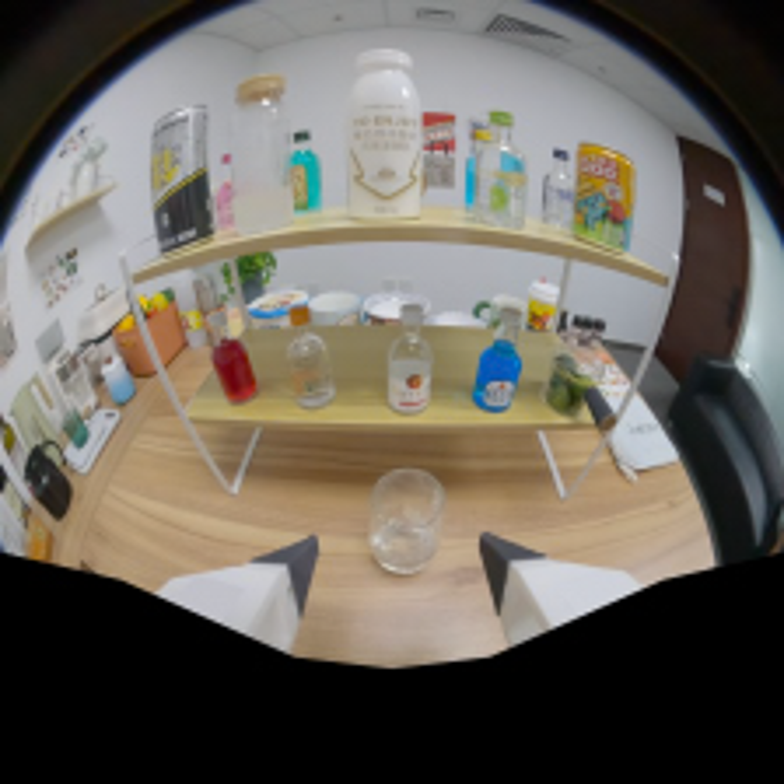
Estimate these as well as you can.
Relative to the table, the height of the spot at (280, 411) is 6.3 in.
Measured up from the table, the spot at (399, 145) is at 15.1 in.
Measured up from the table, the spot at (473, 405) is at 6.3 in.
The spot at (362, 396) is 6.2 in above the table.
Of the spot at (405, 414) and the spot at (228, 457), the spot at (228, 457) is lower.
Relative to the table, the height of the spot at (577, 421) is 6.3 in.
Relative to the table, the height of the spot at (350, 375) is 6.3 in.
